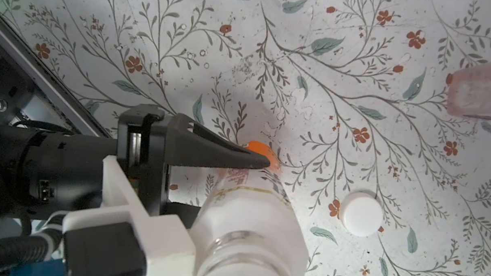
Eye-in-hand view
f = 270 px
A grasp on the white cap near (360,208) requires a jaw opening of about 0.039 m.
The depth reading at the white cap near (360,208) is 0.266 m.
